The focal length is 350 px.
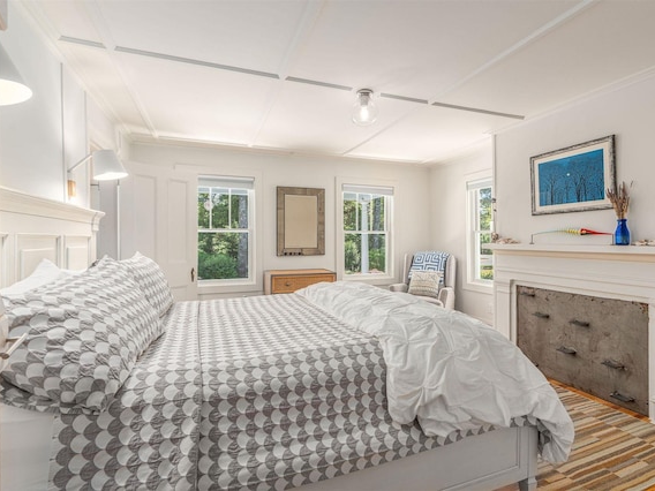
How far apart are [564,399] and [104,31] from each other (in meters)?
4.04

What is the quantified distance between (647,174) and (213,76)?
3217 mm

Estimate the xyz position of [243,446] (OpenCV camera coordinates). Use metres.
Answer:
(-0.29, 0.70, 1.24)

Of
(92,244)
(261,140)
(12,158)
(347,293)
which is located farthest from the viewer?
(261,140)

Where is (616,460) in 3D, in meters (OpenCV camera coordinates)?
(1.63, 1.21, 1.90)

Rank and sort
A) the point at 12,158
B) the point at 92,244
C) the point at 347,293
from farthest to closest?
the point at 92,244 > the point at 347,293 > the point at 12,158

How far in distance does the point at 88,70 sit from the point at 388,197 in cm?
394

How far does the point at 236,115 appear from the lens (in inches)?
134

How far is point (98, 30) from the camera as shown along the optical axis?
2.08m

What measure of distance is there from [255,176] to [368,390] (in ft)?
12.3

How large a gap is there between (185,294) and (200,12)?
2813 mm

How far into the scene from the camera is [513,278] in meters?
3.47

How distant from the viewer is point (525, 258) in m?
3.34

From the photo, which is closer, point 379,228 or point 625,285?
point 625,285

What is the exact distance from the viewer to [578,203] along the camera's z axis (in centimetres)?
286

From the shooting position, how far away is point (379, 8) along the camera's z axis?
1.83 metres

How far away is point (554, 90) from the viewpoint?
2.73m

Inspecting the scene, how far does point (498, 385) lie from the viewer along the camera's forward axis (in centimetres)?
151

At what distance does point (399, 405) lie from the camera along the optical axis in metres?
1.40

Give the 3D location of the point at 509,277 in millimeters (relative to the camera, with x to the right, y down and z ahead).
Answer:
(1881, 328, 3521)

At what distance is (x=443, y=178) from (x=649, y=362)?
3.48m

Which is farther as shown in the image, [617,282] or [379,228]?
[379,228]

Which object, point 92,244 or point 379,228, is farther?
point 379,228
